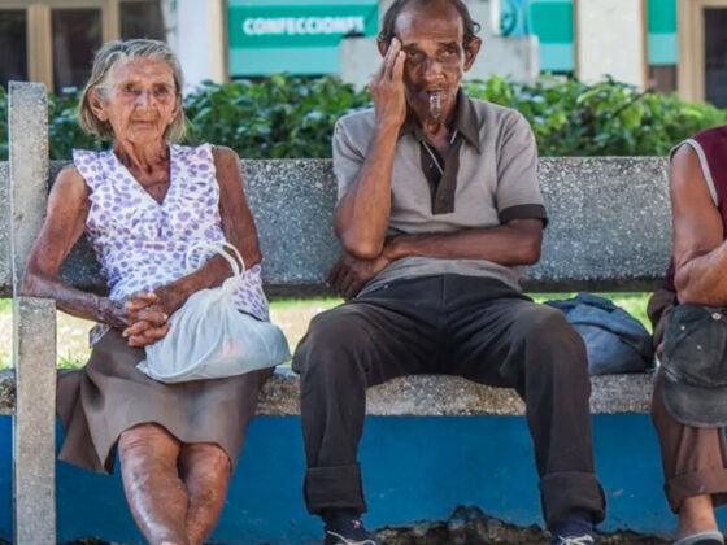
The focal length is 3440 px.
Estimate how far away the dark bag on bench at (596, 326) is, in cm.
916.4
